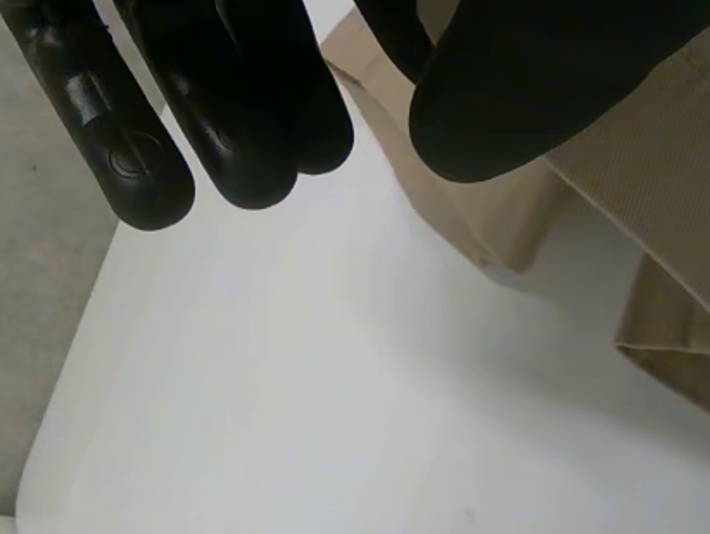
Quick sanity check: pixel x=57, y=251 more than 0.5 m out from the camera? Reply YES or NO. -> YES
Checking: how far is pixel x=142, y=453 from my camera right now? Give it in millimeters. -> 493 mm
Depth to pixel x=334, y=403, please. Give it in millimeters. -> 335 mm
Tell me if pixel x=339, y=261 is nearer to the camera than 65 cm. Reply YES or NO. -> YES
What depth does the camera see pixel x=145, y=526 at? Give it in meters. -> 0.454 m
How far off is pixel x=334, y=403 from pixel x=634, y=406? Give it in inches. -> 6.0 in
